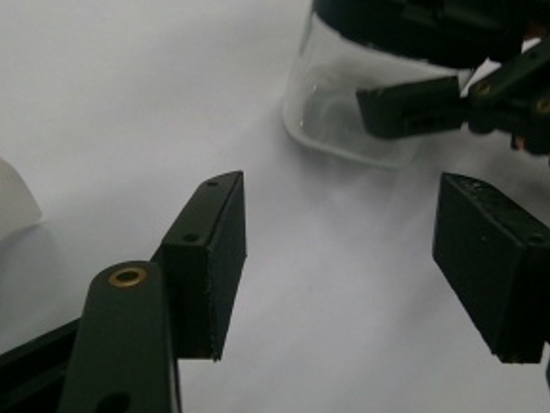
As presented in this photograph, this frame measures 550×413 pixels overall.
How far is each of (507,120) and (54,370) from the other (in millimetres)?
153

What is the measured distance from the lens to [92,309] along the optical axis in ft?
0.206

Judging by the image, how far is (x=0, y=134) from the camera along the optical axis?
196mm

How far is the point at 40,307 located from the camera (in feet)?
0.538

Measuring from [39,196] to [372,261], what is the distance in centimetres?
15.4

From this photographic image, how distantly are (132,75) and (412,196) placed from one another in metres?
0.168

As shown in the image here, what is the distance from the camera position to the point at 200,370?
6.46 inches

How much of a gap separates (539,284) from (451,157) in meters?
0.193

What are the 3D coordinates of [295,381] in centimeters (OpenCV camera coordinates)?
(0.9, 7.1, 16.9)

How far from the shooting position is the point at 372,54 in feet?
0.567

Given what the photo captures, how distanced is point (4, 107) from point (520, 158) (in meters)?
0.296

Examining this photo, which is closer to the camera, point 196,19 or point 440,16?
point 440,16

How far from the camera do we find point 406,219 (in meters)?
0.219

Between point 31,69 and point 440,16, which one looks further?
point 31,69

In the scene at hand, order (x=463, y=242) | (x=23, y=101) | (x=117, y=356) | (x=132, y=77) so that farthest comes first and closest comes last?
(x=132, y=77) → (x=23, y=101) → (x=463, y=242) → (x=117, y=356)

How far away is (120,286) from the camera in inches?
2.67

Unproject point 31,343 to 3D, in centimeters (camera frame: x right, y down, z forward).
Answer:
(-3.8, 2.1, 6.6)

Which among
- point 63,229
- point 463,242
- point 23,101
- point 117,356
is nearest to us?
point 117,356

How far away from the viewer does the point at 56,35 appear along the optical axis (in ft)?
0.757

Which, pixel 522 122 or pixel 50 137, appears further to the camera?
pixel 50 137

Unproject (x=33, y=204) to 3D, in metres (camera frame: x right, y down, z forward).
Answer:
(-0.098, -0.001, 0.174)

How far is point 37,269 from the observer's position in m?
0.170

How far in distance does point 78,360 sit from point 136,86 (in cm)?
19.6
